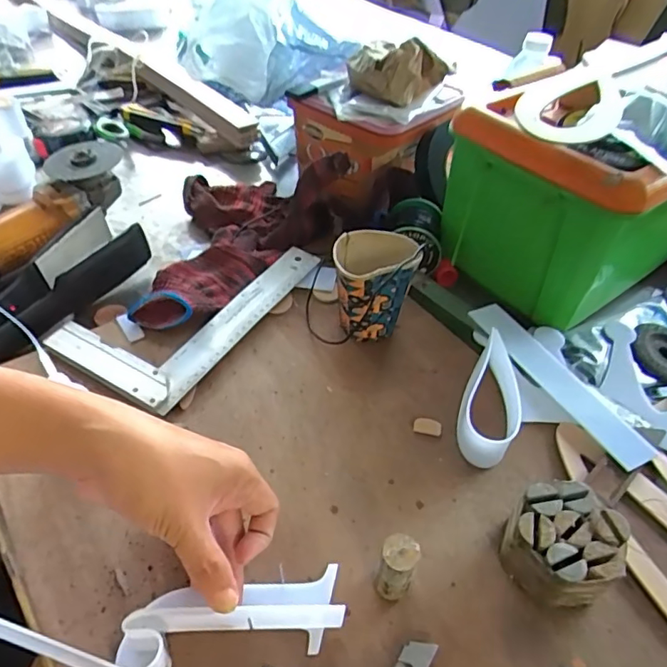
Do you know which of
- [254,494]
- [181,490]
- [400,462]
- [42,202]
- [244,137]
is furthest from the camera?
[244,137]

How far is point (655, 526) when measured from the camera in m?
0.416

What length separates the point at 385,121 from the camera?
66.0 centimetres

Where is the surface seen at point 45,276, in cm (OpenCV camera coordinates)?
(-30.5, -6.0, 56.4)

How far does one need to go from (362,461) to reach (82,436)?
0.228 m

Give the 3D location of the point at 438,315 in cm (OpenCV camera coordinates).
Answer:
(11.3, -1.9, 57.1)

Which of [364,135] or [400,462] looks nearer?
[400,462]

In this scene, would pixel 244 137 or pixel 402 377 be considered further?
pixel 244 137

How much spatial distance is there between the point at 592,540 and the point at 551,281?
27.8 cm

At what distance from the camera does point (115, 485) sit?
11.97 inches

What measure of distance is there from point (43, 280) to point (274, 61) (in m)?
0.386

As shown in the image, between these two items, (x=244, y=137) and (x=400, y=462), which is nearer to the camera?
(x=400, y=462)

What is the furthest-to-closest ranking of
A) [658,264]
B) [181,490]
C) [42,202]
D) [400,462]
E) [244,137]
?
[244,137] > [658,264] > [42,202] > [400,462] > [181,490]

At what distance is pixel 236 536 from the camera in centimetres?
36.6

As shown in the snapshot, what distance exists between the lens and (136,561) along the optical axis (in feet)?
1.245

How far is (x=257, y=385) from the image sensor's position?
0.492 meters

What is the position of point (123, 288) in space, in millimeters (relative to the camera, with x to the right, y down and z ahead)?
(-239, -51, 607)

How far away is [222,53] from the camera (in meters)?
0.658

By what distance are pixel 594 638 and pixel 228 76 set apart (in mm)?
703

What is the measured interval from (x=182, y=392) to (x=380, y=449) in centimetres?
18.3

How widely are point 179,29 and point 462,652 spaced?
1.127 meters

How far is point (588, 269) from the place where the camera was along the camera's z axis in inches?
20.50

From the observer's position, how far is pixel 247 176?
84.0cm
